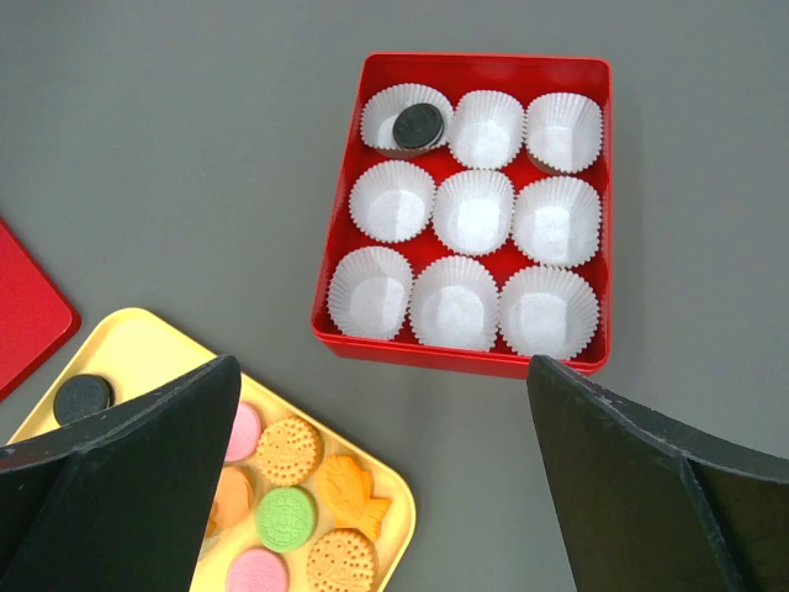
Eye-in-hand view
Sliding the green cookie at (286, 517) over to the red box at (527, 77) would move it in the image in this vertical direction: up.
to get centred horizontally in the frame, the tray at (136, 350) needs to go right.
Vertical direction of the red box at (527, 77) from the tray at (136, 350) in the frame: up
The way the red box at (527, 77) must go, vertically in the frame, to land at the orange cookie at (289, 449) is down.
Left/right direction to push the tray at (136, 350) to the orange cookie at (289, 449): right.
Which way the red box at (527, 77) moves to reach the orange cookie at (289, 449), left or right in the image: left.
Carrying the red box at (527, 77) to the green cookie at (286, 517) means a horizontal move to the left in the frame.
